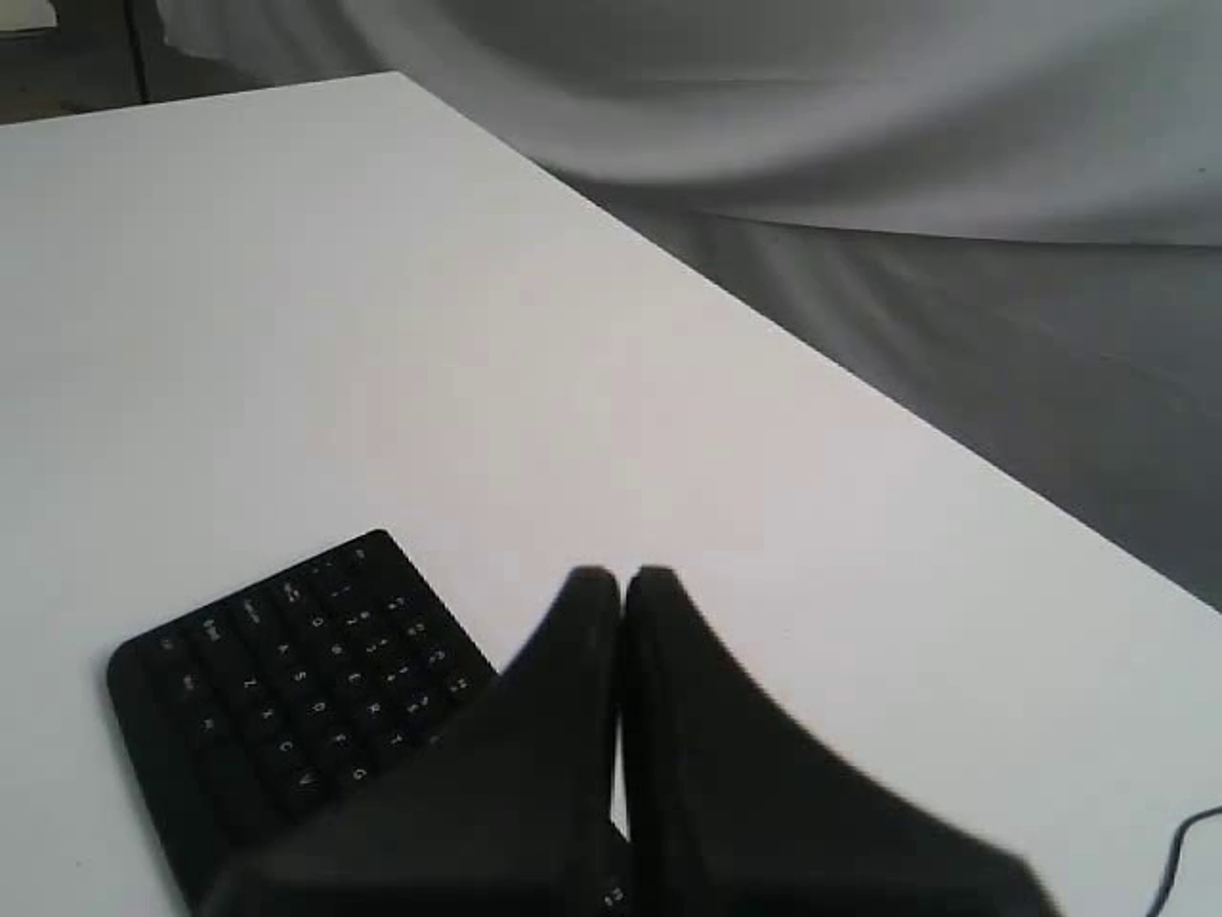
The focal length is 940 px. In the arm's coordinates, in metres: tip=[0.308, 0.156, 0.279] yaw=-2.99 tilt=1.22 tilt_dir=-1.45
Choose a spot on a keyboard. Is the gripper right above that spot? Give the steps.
Keyboard: pixel (273, 698)
Spot straight below the gripper: below the image
Gap right in the image: about -0.121 m
Gap up in the image: about 0.170 m
Image right, in the arm's axes = (cos(yaw), sin(yaw)) = (cos(-2.99), sin(-2.99)) = (-0.989, -0.151)
Image up, in the arm's axes = (-sin(yaw), cos(yaw)) = (0.151, -0.989)
Move = gap right * image right + gap up * image up = -0.121 * (-0.989, -0.151) + 0.170 * (0.151, -0.989) = (0.145, -0.150) m
New position = tip + move = (0.308, 0.156) + (0.145, -0.150) = (0.453, 0.006) m
Distance to move = sqrt(0.145^2 + (-0.150)^2) = 0.209 m
Lined up (within 0.02 m)? 0.209 >= 0.02, so no
